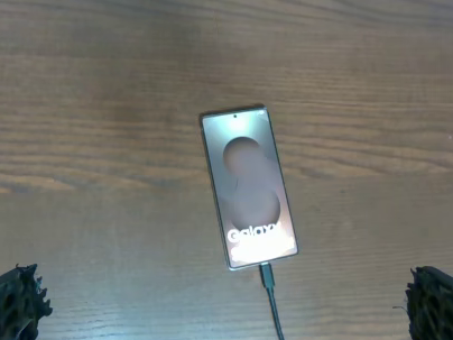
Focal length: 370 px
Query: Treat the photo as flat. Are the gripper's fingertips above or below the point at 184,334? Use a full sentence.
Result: In the photo, the gripper's fingertips are above the point at 184,334.
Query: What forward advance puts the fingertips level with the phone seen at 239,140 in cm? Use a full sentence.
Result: The fingertips would draw even with the phone seen at 239,140 after a forward move of 29.0 cm.
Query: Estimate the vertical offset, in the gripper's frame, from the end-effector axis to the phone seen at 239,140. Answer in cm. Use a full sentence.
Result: The gripper's vertical error to the phone seen at 239,140, expressed in its own frame, is 7.9 cm down.
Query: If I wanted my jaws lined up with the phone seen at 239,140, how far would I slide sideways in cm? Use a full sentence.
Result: The left/right gap between the gripper fingers and the phone seen at 239,140 measures 2.5 cm to the right.
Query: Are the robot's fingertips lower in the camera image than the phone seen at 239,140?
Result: Yes.
